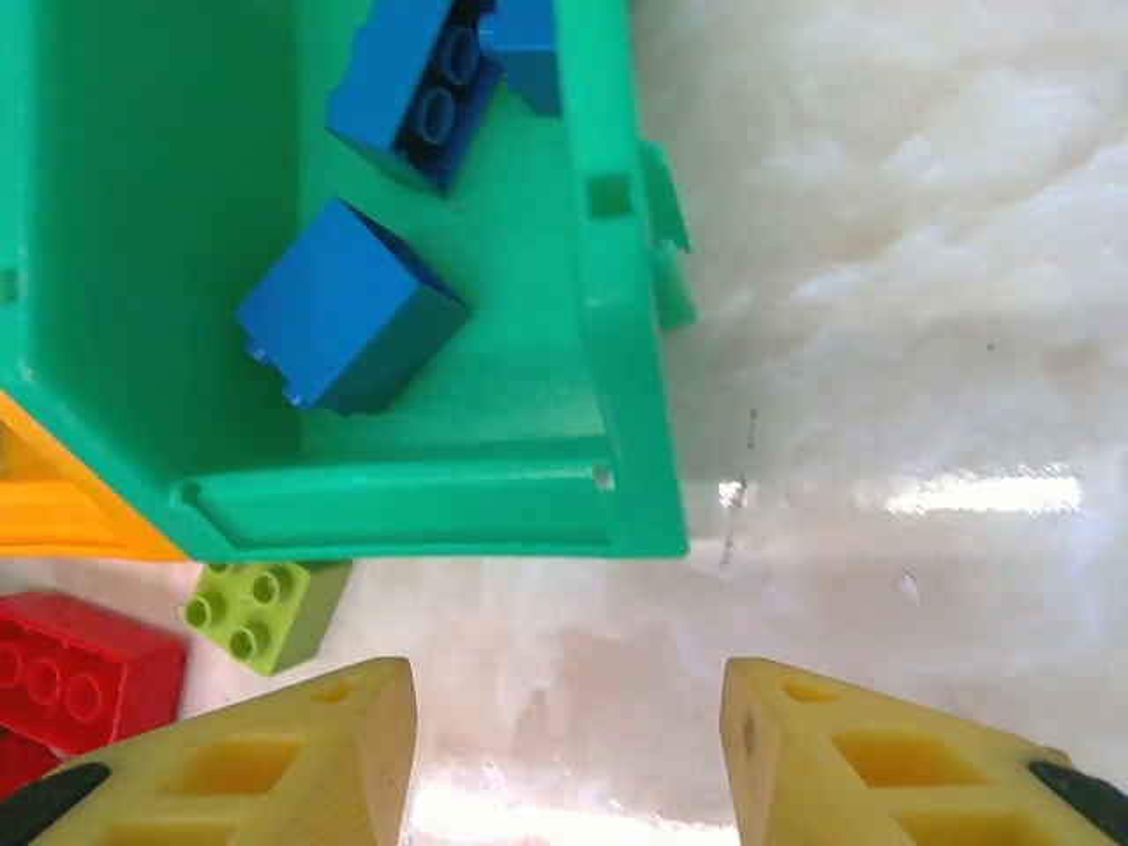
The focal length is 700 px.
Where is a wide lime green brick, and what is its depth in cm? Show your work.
Location: (265, 612)
Edge pixels: (184, 620), (330, 617)
Size in the image = √((330 − 184)² + (620 − 617)²) = 146 px
True size ≈ 3.7 cm
Distance = focal length × true size ÷ size in the image = 700 × 3.7 ÷ 146 = 17.7 cm
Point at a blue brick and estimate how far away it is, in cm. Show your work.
Location: (349, 312)
Edge pixels: (282, 259), (408, 380)
Size in the image = √((408 − 282)² + (380 − 259)²) = 175 px
True size ≈ 4.2 cm
Distance = focal length × true size ÷ size in the image = 700 × 4.2 ÷ 175 = 16.8 cm
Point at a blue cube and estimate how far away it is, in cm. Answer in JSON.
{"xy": [519, 34], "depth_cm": 15.0}
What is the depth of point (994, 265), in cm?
15.1
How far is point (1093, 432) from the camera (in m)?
0.144
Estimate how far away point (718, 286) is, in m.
0.168
